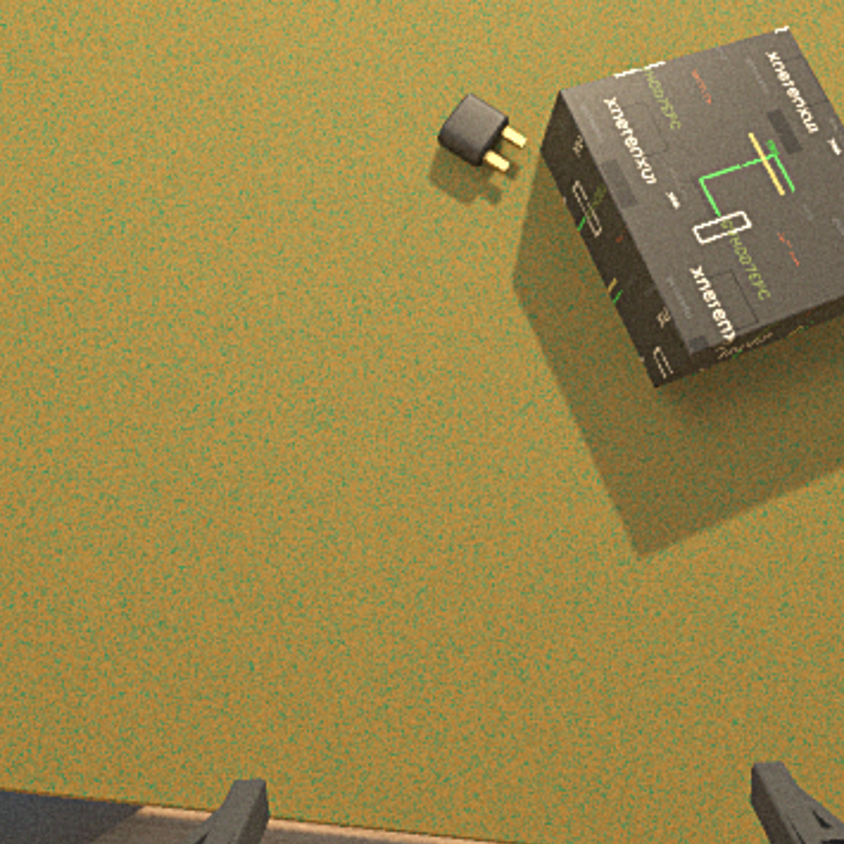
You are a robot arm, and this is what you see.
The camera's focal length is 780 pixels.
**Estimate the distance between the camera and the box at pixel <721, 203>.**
Approx. 45.8 centimeters.

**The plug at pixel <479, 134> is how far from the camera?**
Approx. 49.0 centimeters.

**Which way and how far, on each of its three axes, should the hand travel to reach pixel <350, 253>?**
Left by 8.9 centimeters, then up by 10.1 centimeters, then forward by 37.2 centimeters.

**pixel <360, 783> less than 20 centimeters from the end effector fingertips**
No.

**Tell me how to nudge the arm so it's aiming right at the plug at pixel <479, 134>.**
Left by 1.1 centimeters, then up by 17.4 centimeters.

